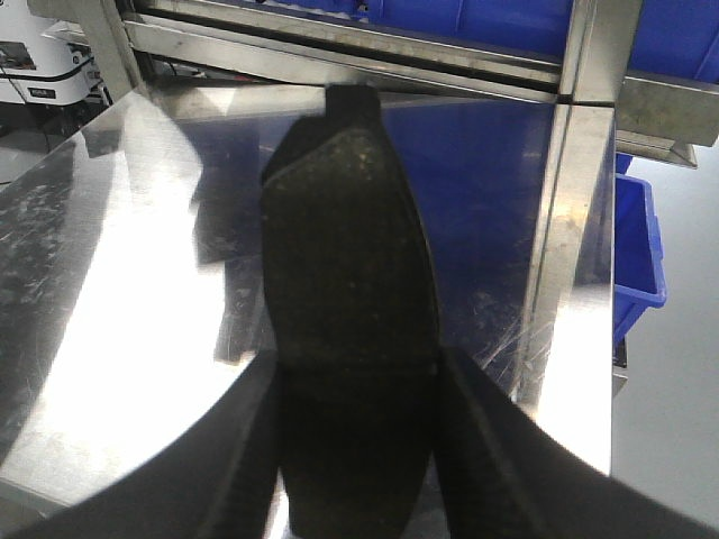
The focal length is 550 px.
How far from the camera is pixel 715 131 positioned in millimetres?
652

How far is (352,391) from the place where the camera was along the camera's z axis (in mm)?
120

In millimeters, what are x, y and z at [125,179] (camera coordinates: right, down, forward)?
(-241, -75, 575)

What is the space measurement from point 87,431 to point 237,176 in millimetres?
286

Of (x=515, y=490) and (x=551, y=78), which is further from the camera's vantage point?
(x=551, y=78)

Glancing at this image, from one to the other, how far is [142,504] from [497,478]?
44mm

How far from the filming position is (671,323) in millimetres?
1214

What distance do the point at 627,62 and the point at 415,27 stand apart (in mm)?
266

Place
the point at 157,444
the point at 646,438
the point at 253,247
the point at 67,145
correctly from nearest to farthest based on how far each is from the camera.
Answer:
the point at 157,444
the point at 253,247
the point at 67,145
the point at 646,438

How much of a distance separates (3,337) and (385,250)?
1.403ft

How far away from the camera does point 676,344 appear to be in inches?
46.75

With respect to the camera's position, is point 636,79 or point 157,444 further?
point 636,79

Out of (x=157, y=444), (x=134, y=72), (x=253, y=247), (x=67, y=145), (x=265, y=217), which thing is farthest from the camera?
(x=134, y=72)

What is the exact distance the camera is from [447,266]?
452 millimetres

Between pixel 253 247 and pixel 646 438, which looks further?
pixel 646 438

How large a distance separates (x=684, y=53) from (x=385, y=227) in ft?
2.292

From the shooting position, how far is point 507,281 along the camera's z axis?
43.5 cm

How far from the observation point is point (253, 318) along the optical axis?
0.426 meters

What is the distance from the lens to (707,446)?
1.040 meters

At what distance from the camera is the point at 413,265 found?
0.336 ft

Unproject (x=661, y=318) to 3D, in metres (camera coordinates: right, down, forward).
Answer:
(0.657, 0.146, 1.217)

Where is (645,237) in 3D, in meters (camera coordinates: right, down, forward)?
(0.503, -0.025, 0.981)
